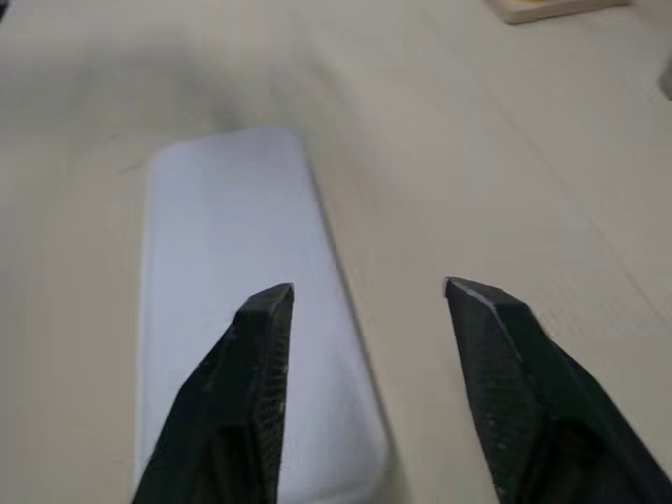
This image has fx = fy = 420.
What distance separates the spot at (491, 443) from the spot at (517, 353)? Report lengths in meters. About 0.021 m.
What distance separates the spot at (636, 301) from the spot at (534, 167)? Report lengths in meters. About 0.098 m.
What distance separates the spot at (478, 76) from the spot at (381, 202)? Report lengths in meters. About 0.160 m.
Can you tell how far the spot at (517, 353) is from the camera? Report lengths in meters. About 0.066 m.
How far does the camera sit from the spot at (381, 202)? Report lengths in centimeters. About 23.9 cm.
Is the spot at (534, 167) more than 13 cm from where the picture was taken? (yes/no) Yes.
